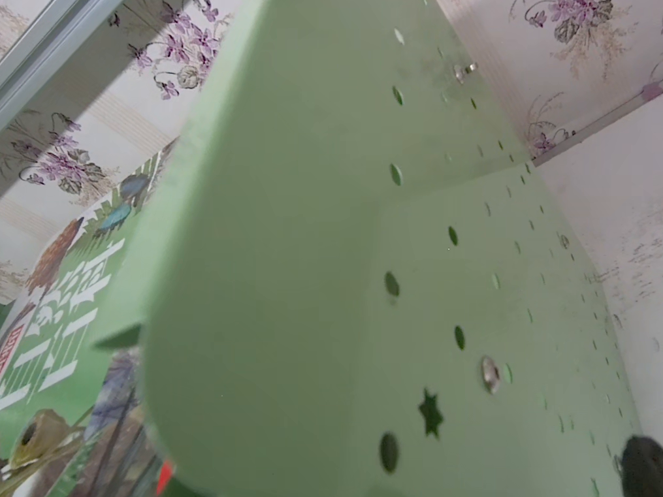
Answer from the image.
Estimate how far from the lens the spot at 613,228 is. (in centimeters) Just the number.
36.5
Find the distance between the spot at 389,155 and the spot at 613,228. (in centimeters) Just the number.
35.6
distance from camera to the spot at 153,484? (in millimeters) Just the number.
128
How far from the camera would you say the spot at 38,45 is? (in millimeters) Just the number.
394
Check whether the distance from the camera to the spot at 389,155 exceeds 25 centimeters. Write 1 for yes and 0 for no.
0
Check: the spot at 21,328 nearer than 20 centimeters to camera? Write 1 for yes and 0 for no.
0
